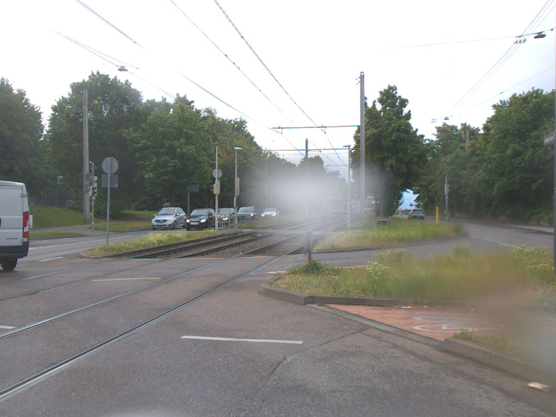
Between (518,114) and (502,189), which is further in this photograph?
(502,189)

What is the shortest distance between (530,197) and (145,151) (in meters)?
35.7

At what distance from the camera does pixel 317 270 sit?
12.6 meters

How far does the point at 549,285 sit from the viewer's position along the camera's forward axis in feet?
31.8

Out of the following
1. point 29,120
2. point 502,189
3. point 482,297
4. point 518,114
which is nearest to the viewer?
point 482,297

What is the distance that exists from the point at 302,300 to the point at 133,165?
159 feet

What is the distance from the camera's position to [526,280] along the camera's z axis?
10473 millimetres

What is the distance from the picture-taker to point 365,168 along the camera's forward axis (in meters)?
53.6

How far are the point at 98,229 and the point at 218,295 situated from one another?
33.1 metres

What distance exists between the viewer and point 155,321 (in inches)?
344

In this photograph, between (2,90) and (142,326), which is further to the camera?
(2,90)

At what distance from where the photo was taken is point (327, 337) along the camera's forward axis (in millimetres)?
7321

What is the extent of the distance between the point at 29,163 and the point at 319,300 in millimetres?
36007

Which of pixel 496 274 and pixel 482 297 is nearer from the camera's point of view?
pixel 482 297

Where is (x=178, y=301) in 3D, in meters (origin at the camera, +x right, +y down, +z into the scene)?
(-1.70, 1.53, 10.45)

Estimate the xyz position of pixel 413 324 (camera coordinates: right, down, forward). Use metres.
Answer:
(1.75, 1.42, 7.87)

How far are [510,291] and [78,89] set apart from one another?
179 ft

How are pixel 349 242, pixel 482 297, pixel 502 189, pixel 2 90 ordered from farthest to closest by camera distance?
pixel 502 189 → pixel 2 90 → pixel 349 242 → pixel 482 297

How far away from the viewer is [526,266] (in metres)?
13.0

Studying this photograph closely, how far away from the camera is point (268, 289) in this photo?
420 inches

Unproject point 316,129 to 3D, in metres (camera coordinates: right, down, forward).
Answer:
(2.86, -5.67, 45.59)

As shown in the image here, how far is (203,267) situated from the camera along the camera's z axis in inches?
653

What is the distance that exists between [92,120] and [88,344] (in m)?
50.4
